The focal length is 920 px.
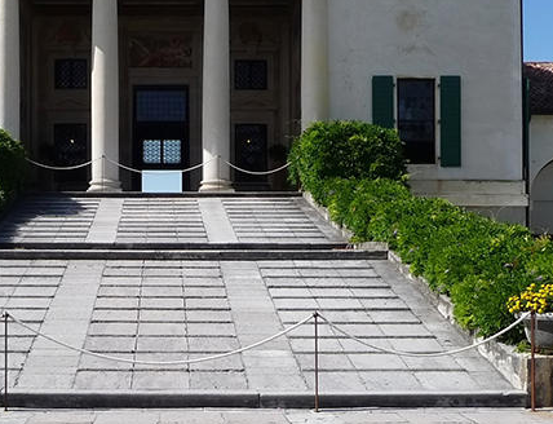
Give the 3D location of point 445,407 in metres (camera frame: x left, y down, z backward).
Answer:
(-1.75, 2.06, -10.12)

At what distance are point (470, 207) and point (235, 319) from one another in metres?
12.5

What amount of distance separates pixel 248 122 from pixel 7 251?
13.3 m

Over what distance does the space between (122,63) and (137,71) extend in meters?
0.54

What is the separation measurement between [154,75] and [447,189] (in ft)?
31.5

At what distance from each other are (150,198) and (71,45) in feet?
25.8

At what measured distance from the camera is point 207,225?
18897 mm

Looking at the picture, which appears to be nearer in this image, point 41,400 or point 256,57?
point 41,400

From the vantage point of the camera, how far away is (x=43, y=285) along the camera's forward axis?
14036 millimetres

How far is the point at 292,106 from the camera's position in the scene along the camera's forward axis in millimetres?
26828

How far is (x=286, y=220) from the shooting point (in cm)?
1967

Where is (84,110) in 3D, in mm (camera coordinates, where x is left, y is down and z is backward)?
(5705, -3025, -26974)

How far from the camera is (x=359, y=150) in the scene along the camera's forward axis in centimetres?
2050

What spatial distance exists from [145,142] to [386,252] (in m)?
13.7

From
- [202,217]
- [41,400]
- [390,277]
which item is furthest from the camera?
[202,217]

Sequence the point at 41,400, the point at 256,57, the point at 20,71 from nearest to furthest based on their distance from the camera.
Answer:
the point at 41,400
the point at 20,71
the point at 256,57

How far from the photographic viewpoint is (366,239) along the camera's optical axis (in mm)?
17067

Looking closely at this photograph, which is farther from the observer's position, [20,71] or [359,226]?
[20,71]

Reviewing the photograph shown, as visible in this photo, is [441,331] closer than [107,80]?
Yes

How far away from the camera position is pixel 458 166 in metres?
23.8

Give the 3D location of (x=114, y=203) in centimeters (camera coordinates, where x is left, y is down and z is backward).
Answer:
(372, -19, -2095)

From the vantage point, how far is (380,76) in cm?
2357

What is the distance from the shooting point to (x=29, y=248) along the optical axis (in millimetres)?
16452
